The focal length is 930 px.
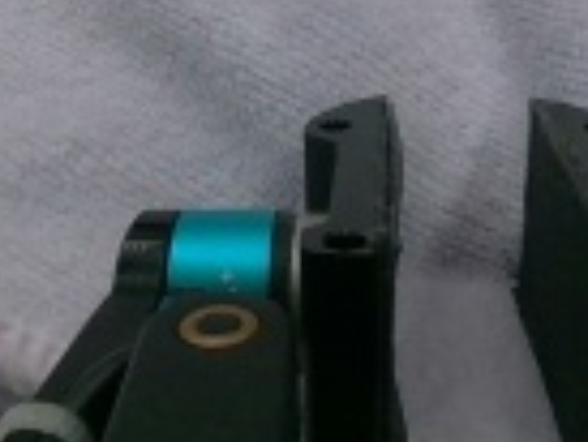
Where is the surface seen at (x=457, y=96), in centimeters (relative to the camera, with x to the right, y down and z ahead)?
(2.0, -1.5, 11.1)

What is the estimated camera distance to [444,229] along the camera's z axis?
0.338 ft

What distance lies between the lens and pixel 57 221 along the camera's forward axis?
0.332 feet

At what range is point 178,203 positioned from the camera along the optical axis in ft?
0.337

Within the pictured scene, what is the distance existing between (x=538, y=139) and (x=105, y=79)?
0.050 m

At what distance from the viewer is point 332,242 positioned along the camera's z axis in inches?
3.03

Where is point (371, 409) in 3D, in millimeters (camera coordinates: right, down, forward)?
(7, 16, 79)

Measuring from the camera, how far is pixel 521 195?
0.104 m

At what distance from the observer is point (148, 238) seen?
0.085 m

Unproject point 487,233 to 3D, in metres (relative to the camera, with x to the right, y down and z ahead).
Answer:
(0.022, 0.001, 0.103)

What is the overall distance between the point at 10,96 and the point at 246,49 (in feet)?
0.091

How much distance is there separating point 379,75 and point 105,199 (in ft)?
0.119

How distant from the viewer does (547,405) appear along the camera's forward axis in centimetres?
9.3

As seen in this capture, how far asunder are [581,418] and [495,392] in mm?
13

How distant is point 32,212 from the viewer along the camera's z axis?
0.333ft

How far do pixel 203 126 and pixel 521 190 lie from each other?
0.037 m

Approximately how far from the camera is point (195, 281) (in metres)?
0.083
